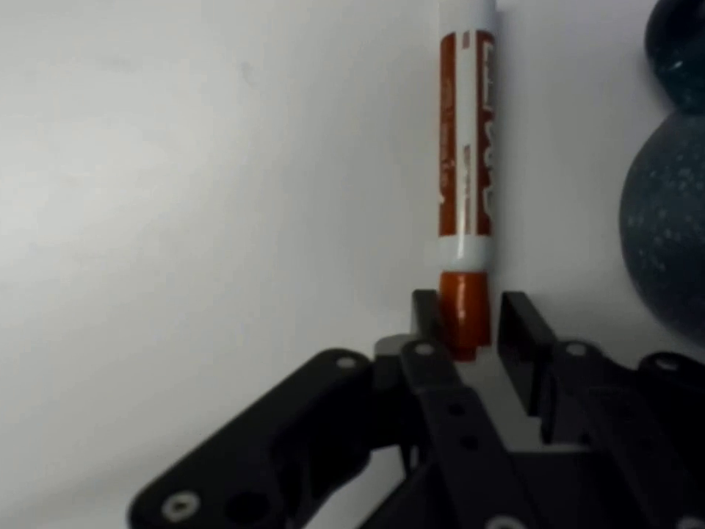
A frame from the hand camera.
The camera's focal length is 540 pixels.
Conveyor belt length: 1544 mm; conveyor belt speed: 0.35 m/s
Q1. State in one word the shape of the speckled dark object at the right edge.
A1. Round

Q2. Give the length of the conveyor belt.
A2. 1544 mm

Q3. What is the depth separation between pixel column 265, row 400 and pixel column 416, row 177, the farther of the two?
A3. around 0.072m

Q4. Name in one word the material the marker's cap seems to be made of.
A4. Plastic

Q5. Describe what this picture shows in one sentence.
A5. A black robotic gripper is positioned around the capped end of a white and orange-red marker on a white surface, with dark rounded objects at the right edge.

Q6. Is the red marker at column 466, row 148 nearer than 0.4m to the camera or not? (Y/N)
A6. Y

